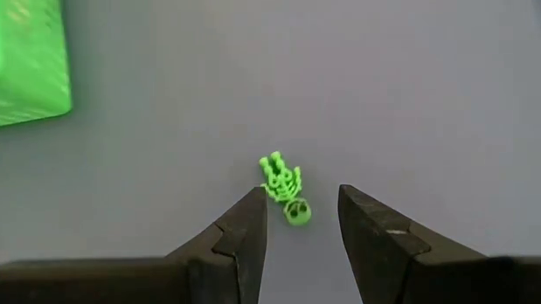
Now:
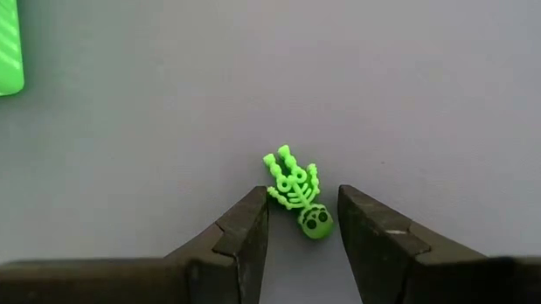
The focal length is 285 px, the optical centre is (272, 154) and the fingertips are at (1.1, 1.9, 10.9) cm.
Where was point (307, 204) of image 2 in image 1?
[291, 198]
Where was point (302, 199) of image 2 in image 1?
[287, 193]
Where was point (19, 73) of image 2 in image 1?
[70, 98]
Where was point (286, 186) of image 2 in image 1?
[275, 183]
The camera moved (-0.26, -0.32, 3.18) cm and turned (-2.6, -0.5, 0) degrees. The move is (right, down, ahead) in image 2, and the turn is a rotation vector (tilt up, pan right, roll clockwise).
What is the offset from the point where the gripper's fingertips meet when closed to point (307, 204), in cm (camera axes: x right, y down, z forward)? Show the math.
Same point in image 1: (291, 198)
Lens distortion: small
Without the rotation = (291, 198) rotated by (2.6, 0.5, 0) degrees = (293, 185)
Parallax in y = 185 - 204 = -19 px
Pixels from centre = 185 - 154 = 31 px
Depth = (focal length · move down - pixels from centre · move ahead) / parallax = (285 · (-0.32) - 31 · 3.18) / (-19) = (-91.2 - 98.58) / (-19) = -189.78 / (-19) = 10.0 cm
Right of the camera = (x - centre x) · depth / focal length = (307 - 272) · 10.0 / 285 = 1.2 cm
Down from the camera = (y - centre y) · depth / focal length = (204 - 154) · 10.0 / 285 = 1.8 cm
Offset = (right, down, depth) - fingertips = (1.2, 1.8, 10.0) - (1.1, 1.9, 10.9) = (0.1, -0.1, -0.9) cm
Between the fingers? yes
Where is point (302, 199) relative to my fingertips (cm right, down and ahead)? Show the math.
Same point in image 1: (287, 193)
Lens distortion: small
Without the rotation = (287, 193) rotated by (2.6, 0.5, 0) degrees = (289, 180)
Parallax in y = 180 - 199 = -19 px
Pixels from centre = 180 - 154 = 26 px
Depth = (focal length · move down - pixels from centre · move ahead) / parallax = (285 · (-0.32) - 26 · 3.18) / (-19) = (-91.2 - 82.68) / (-19) = -173.88 / (-19) = 9.2 cm
Right of the camera = (x - centre x) · depth / focal length = (302 - 272) · 9.2 / 285 = 1.0 cm
Down from the camera = (y - centre y) · depth / focal length = (199 - 154) · 9.2 / 285 = 1.5 cm
Offset = (right, down, depth) - fingertips = (1.0, 1.5, 9.2) - (1.1, 1.9, 10.9) = (-0.1, -0.4, -1.7) cm
Between the fingers? maybe
